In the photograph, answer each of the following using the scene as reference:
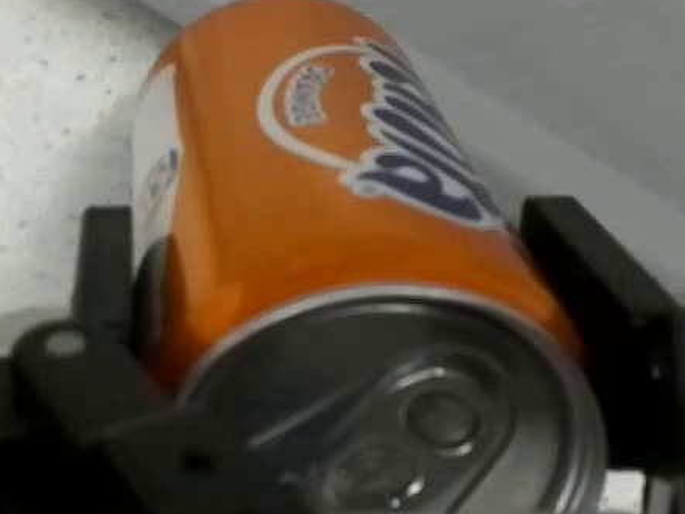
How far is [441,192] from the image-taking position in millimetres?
153

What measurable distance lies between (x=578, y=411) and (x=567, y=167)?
0.147 meters

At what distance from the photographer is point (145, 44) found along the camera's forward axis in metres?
0.254

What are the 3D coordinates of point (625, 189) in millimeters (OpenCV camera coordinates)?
(67, -17, 293)

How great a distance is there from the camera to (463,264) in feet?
0.455

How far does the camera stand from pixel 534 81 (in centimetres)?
27.6

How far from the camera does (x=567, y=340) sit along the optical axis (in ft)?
0.469

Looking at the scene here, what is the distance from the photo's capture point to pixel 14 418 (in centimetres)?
11.5

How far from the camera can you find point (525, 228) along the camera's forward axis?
6.75 inches

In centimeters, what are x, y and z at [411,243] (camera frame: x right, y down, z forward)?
(0.8, -0.2, 13.9)

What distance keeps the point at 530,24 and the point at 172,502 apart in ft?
0.659

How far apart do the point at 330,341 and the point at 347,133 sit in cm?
3.7

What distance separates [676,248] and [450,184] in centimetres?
15.3

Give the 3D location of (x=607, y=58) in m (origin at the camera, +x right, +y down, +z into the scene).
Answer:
(0.060, -0.047, 0.277)

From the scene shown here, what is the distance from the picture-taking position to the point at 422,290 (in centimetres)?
13.5

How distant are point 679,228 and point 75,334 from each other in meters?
0.208

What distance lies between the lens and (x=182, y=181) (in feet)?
0.530
